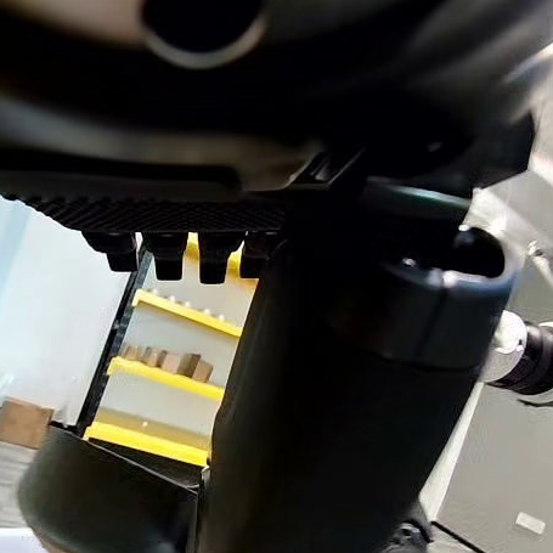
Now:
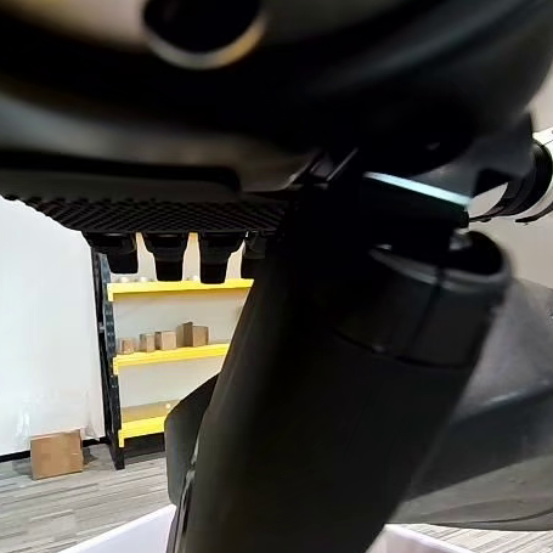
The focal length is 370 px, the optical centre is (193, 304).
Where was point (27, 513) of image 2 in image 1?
out of view
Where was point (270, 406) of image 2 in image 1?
on the gripper
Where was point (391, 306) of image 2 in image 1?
on the gripper
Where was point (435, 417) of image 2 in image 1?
on the gripper
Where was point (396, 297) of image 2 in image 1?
on the gripper
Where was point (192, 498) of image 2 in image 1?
on the gripper
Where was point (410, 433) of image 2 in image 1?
on the gripper
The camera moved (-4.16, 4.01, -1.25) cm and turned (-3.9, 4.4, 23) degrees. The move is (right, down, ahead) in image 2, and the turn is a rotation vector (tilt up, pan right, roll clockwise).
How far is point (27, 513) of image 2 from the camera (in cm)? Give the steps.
In image 1: out of view, so can't triangulate
Estimated depth: about 143.5 cm
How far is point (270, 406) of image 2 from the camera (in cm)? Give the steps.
In image 1: it moves with the camera, so can't triangulate
Estimated depth: about 8.0 cm
